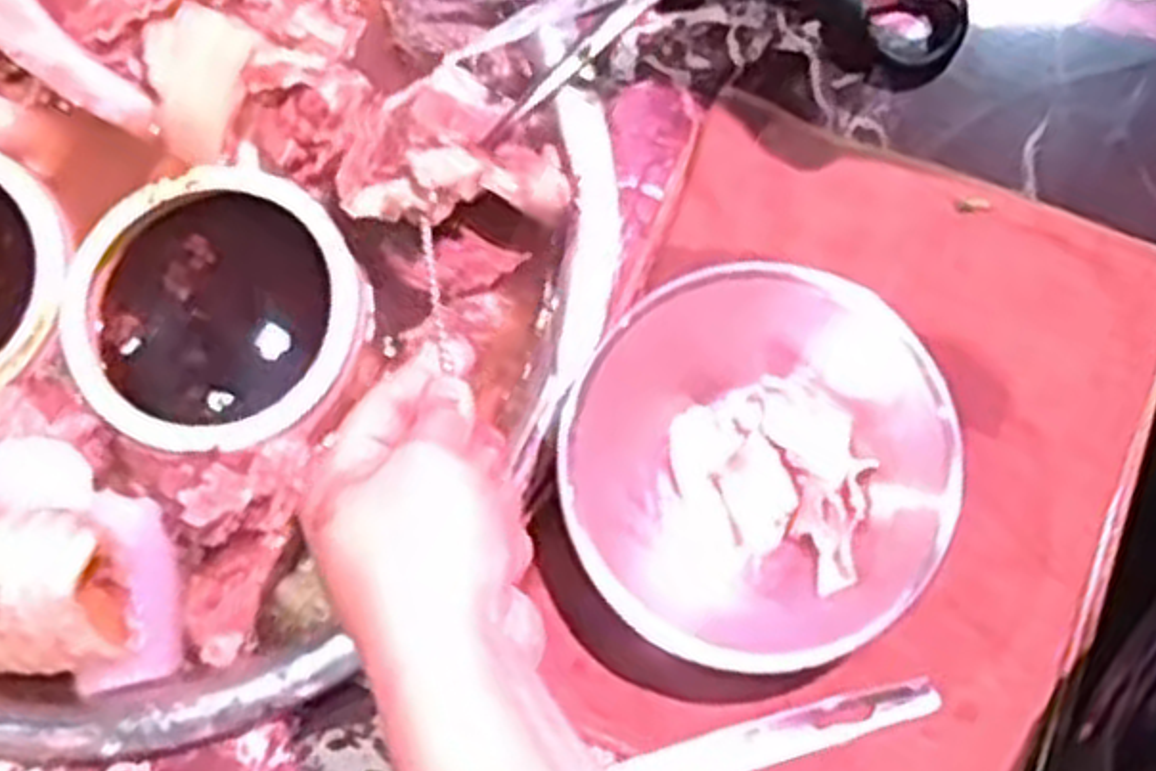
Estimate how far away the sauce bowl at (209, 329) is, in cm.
60.8
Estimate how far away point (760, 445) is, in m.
0.531
